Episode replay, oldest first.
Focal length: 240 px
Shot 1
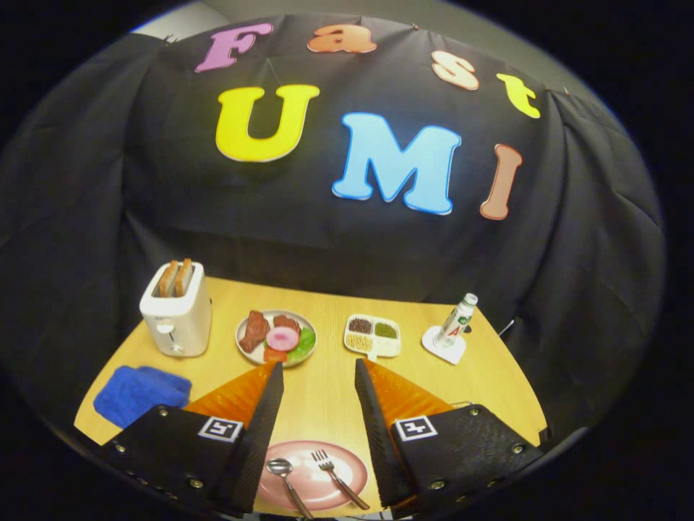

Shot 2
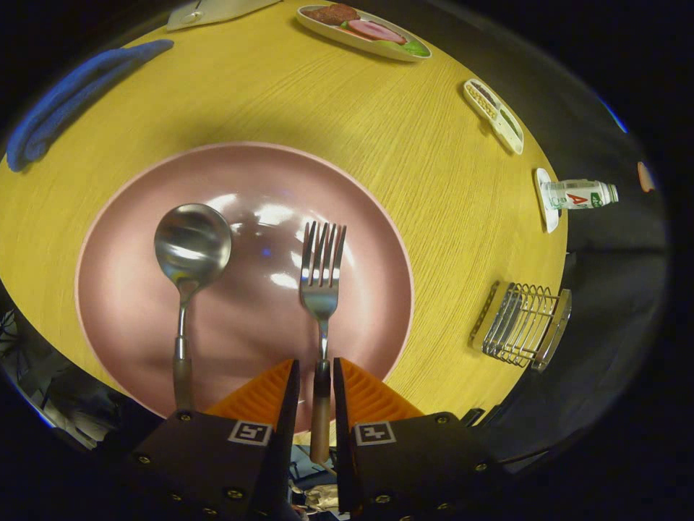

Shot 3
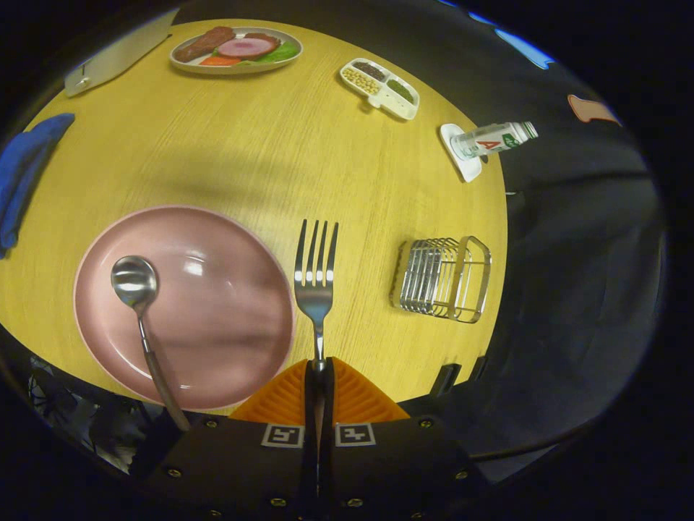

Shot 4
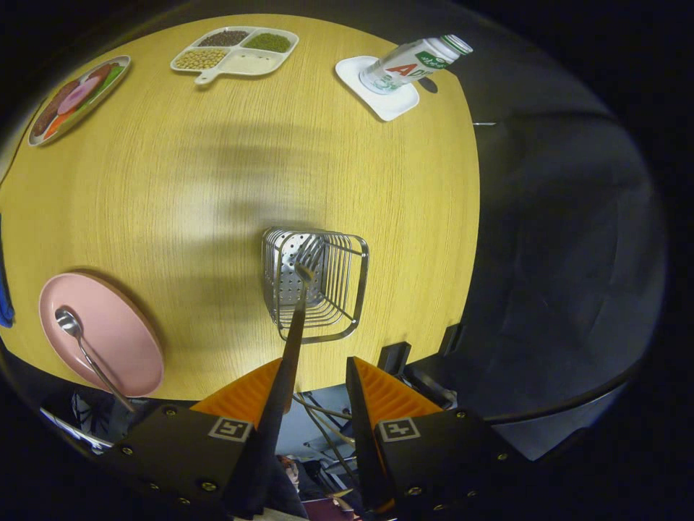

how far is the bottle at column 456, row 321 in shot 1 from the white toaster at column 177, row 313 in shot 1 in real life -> ~0.684 metres
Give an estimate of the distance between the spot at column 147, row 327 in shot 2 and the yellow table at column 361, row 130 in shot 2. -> 0.233 metres or so.
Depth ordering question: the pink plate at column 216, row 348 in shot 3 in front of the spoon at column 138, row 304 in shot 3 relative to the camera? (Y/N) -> N
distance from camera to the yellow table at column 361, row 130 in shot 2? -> About 0.174 metres from the camera.
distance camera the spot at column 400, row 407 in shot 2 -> About 0.082 metres from the camera.
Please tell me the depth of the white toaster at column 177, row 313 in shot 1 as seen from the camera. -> Somewhere near 0.365 metres.
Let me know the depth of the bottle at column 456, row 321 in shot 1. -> I'd say 0.592 metres.
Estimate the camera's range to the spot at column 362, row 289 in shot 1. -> I'd say 0.844 metres.
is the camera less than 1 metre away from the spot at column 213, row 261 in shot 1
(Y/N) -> Y
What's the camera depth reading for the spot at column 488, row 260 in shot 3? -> Maybe 0.269 metres.
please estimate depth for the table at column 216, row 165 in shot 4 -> Roughly 0.218 metres from the viewpoint.
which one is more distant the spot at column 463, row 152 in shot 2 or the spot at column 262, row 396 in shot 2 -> That would be the spot at column 463, row 152 in shot 2.
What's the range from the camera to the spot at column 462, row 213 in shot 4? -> I'd say 0.440 metres.
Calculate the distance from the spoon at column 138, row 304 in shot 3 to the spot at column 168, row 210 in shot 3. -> Straight line: 0.098 metres.
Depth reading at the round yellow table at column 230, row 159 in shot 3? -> Maybe 0.206 metres.
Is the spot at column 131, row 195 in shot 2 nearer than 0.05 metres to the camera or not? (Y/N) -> N
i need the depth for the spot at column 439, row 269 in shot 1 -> About 0.820 metres from the camera.
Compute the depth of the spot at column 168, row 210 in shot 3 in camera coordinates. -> Approximately 0.152 metres.
